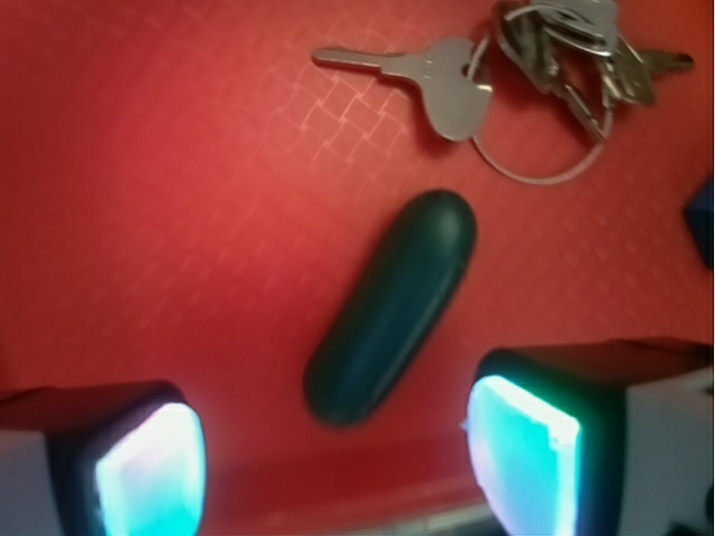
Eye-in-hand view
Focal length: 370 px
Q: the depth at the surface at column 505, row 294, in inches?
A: Somewhere near 4.8 in.
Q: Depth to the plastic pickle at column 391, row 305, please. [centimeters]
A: Maybe 9.8 cm.
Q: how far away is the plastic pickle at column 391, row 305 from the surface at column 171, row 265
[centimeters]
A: I get 7.0 cm.
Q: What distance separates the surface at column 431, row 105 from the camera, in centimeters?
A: That's 10.3 cm.
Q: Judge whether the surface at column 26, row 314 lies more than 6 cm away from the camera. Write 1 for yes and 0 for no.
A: 1
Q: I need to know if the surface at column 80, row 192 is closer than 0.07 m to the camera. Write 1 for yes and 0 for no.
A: 0
